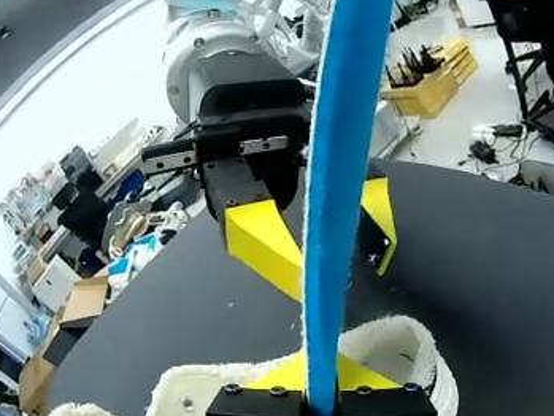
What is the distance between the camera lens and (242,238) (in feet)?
0.429

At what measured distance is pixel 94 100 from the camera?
3860 mm

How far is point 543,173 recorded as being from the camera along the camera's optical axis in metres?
0.761

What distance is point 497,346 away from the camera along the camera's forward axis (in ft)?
0.497

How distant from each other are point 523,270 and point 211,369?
0.658 ft

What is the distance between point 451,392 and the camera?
13.8 centimetres

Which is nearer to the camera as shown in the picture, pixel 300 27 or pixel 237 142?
pixel 237 142

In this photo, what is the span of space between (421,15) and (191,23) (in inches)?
254.63

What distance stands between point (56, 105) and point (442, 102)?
4.484 meters

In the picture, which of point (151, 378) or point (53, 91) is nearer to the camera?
point (151, 378)

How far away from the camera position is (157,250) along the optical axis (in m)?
1.215

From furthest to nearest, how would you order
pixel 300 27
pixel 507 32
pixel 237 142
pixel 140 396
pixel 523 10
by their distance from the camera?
1. pixel 300 27
2. pixel 507 32
3. pixel 523 10
4. pixel 140 396
5. pixel 237 142

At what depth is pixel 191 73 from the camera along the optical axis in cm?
22.9

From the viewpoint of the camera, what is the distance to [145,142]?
13.823 ft

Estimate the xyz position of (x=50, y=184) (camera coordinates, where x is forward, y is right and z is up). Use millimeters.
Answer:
(3822, -3124, 374)

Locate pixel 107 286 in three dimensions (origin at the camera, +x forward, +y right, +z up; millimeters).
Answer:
(1340, -772, -331)

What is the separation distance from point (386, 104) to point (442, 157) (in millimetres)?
447

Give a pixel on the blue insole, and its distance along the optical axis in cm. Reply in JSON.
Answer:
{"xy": [337, 148], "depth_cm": 4.7}
